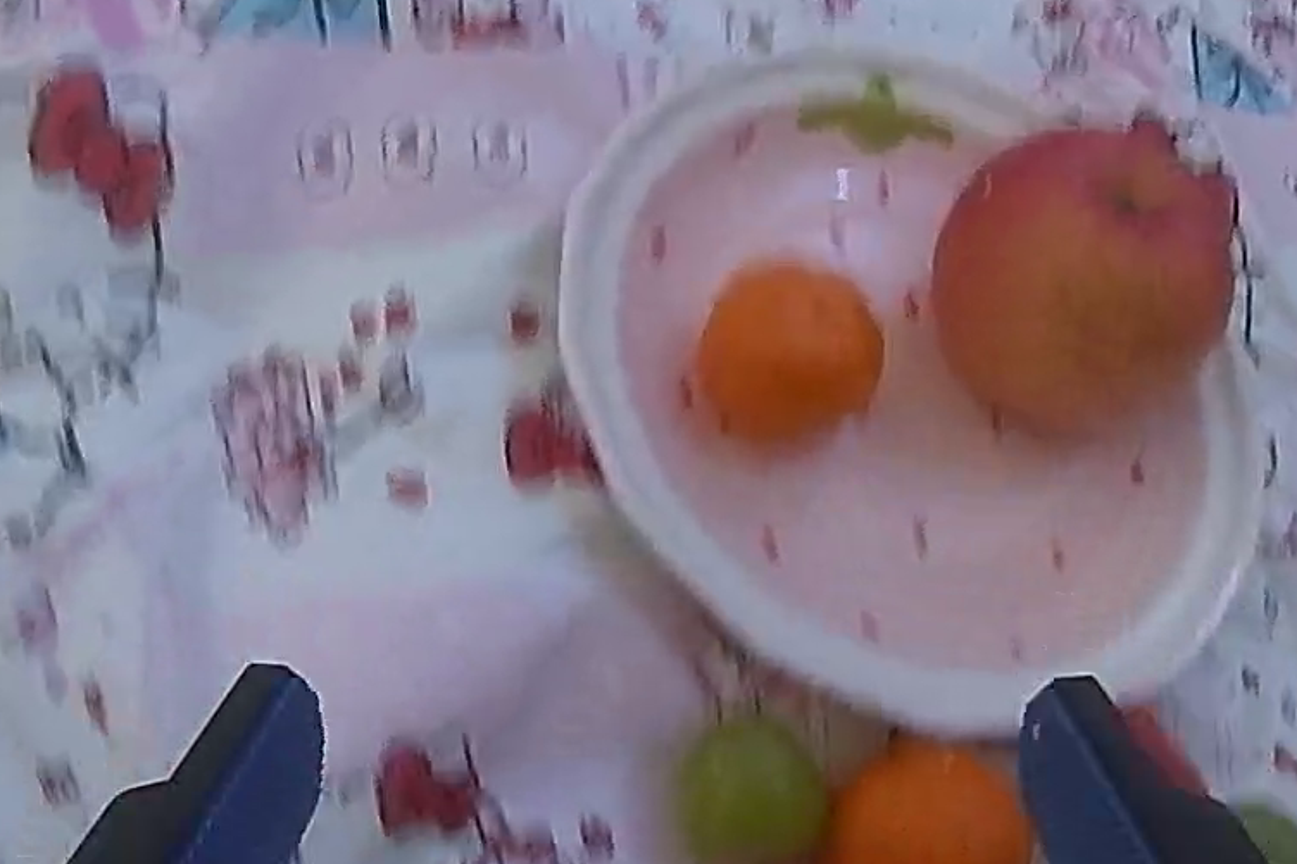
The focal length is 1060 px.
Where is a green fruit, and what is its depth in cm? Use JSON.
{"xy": [751, 795], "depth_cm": 19.5}
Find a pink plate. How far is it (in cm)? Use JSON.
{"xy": [933, 563], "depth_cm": 25.5}
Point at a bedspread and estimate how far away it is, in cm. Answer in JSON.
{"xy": [52, 283], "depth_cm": 22.3}
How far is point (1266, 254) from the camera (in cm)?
30.9
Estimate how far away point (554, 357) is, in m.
0.248
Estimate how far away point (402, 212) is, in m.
0.256
